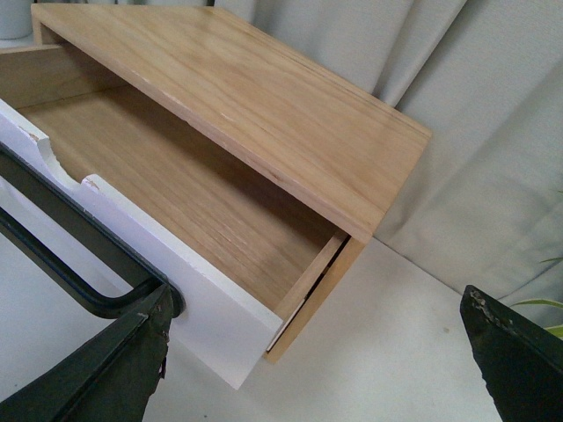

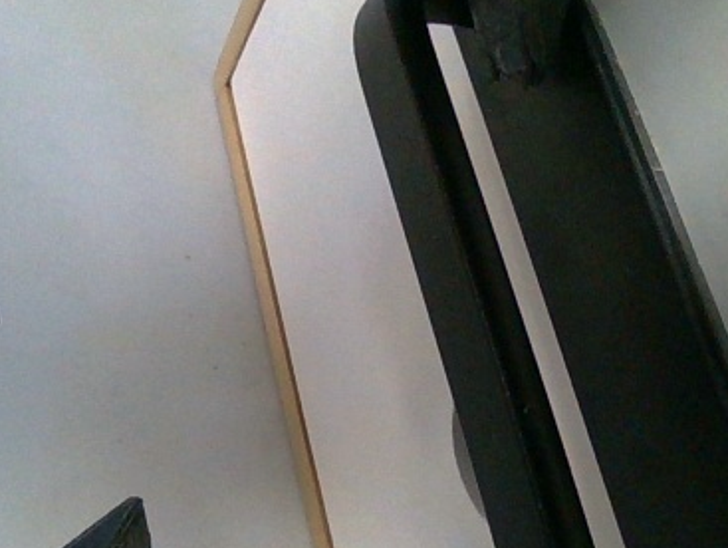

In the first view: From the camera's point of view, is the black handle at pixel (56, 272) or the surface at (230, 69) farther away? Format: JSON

{"answer": "surface at (230, 69)"}

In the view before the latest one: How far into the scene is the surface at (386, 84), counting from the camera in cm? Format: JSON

{"answer_cm": 44.7}

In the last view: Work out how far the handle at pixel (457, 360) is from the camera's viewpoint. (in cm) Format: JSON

{"answer_cm": 11.1}

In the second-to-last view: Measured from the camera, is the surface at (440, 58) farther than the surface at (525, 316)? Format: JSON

{"answer": false}

